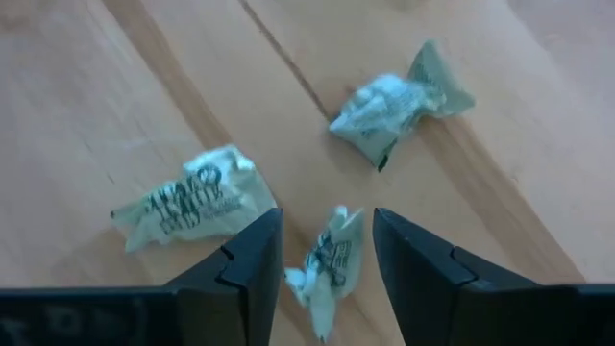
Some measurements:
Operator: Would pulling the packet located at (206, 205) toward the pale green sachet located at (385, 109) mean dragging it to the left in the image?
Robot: no
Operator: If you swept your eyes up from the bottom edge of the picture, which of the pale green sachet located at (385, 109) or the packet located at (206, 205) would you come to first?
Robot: the packet
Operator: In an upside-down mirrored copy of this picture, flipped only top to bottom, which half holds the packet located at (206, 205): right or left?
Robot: left
